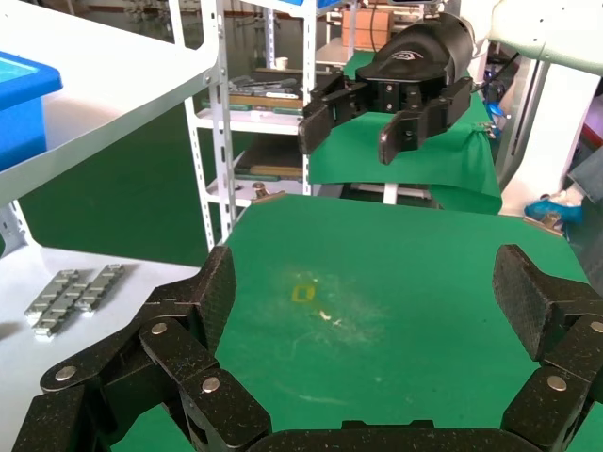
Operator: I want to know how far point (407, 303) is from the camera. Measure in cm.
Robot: about 60 centimetres
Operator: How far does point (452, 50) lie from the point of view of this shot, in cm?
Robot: about 37 centimetres
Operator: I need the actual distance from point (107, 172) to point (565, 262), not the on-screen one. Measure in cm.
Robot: about 292 centimetres
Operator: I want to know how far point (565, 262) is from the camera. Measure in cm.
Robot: about 69 centimetres
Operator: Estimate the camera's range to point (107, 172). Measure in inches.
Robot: about 116 inches
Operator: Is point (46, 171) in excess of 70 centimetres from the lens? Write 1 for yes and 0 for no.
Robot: 0
